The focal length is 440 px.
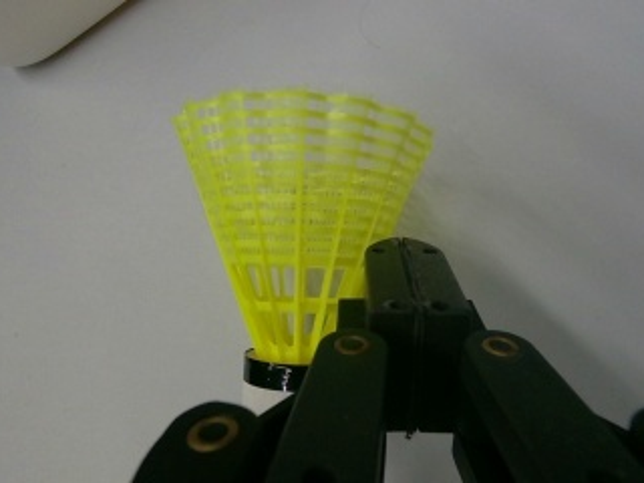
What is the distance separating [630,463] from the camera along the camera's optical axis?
0.045 m

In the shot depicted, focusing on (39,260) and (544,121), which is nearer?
(544,121)

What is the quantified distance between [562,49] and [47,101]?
9.04 inches

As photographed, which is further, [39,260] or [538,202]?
[39,260]

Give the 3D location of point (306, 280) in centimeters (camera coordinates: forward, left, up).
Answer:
(9.5, 0.3, -0.8)

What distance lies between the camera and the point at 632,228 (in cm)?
10.8

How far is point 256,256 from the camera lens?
0.094m

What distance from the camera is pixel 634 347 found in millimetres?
98

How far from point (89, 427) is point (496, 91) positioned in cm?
17.0

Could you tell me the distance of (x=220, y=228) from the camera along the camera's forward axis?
0.096 metres

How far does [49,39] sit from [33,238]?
0.100 metres

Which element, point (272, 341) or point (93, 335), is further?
point (93, 335)

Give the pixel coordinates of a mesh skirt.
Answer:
[302,202]

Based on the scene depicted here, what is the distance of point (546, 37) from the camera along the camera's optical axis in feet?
0.461

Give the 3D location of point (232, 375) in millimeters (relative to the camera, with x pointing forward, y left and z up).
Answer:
(133, 26, -40)

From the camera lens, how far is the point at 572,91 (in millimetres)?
130

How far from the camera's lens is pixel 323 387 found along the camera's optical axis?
6.1cm

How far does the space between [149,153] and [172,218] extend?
36 mm
